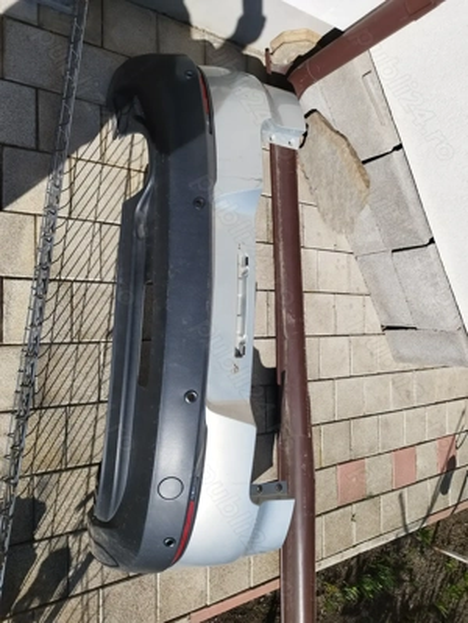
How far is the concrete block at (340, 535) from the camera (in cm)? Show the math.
Edge pixels: (350, 507), (324, 556)
Real size: about 26.6 cm
Apparent size = sqrt((350 - 324)^2 + (556 - 507)^2) = 55 px
Focal length: about 430 px
Distance from the camera = focal length * real size / apparent size = 430 * 26.6 / 55 = 208.0 cm
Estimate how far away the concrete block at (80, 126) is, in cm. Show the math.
Edge pixels: (38, 121), (100, 121)
Real size: about 20.8 cm
Apparent size = 100 - 38 = 62 px
Distance from the camera = focal length * real size / apparent size = 430 * 20.8 / 62 = 144.3 cm
